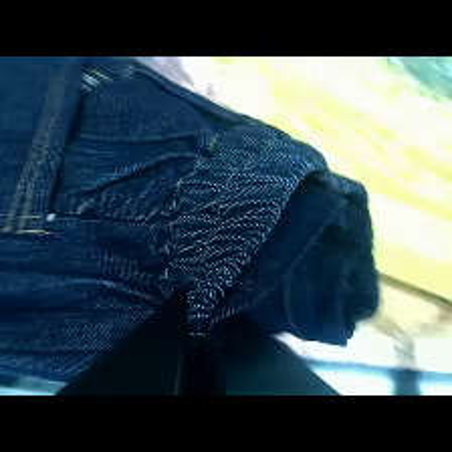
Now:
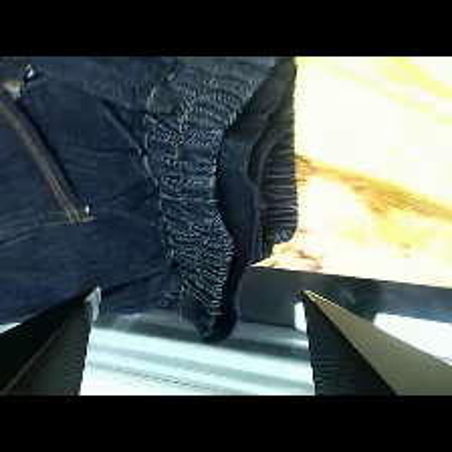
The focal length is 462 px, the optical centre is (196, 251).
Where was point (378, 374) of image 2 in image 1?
on the gripper
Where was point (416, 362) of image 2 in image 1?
on the gripper
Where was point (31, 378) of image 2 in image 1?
on the gripper
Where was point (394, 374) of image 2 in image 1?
on the gripper
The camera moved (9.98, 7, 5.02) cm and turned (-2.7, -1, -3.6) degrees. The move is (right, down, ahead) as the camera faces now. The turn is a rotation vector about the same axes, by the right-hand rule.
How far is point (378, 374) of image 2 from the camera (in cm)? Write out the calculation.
In image 1: it moves with the camera, so can't triangulate
Depth: about 12.4 cm
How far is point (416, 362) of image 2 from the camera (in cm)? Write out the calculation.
In image 1: it moves with the camera, so can't triangulate
Depth: about 11.8 cm
